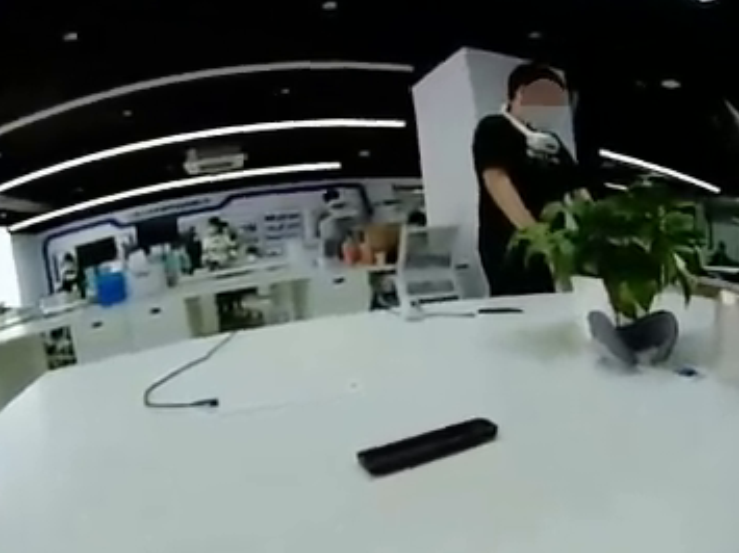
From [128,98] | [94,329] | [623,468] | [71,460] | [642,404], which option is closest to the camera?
[623,468]

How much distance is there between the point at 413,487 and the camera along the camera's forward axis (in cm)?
34.7

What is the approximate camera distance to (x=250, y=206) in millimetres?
4917

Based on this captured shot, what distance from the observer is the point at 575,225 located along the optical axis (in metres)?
0.758

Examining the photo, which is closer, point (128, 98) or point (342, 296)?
point (342, 296)

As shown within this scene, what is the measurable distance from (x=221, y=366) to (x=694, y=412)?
78.9 centimetres

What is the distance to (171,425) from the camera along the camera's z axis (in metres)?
0.522

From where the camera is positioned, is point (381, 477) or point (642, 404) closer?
point (381, 477)

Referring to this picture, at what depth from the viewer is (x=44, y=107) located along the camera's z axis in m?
2.791

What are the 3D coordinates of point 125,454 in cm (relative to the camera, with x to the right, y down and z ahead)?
(-29.3, 19.9, 43.7)

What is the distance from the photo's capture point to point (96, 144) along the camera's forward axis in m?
3.949

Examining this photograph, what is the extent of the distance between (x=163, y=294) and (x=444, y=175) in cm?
234.8

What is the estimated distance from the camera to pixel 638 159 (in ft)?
13.248

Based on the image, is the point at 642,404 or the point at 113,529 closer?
the point at 113,529

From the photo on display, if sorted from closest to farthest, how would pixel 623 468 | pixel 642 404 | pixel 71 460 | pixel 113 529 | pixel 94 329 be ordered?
pixel 113 529
pixel 623 468
pixel 71 460
pixel 642 404
pixel 94 329

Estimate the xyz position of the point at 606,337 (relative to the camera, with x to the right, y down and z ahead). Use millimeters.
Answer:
(377, 75, 625)

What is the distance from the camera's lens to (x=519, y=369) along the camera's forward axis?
651mm

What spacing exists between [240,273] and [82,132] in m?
2.410

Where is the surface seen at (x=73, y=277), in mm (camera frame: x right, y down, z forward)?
(-3189, -188, 4077)

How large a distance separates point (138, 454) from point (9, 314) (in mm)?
4566

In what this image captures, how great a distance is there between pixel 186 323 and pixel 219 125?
2.824 metres

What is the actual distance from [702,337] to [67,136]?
4.863 metres

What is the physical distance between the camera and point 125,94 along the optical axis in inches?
128.79
